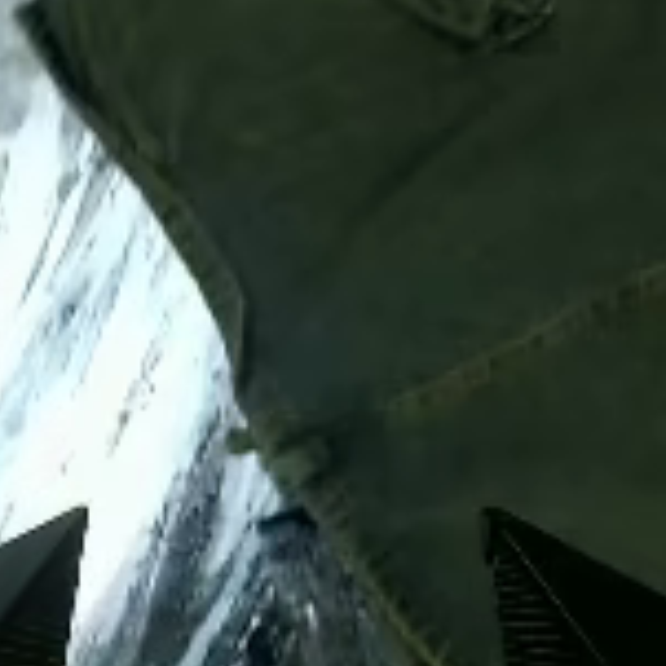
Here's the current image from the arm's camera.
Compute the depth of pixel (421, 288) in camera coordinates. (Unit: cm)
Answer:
I'd estimate 41.7 cm.
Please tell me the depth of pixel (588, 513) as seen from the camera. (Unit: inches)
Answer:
Somewhere near 16.2 in.
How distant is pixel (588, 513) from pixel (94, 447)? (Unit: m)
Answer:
roughly 0.198 m
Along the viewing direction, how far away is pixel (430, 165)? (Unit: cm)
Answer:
Estimated at 42.3 cm.
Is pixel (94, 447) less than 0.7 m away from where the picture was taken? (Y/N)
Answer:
Y
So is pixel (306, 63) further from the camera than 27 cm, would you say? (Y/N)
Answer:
Y
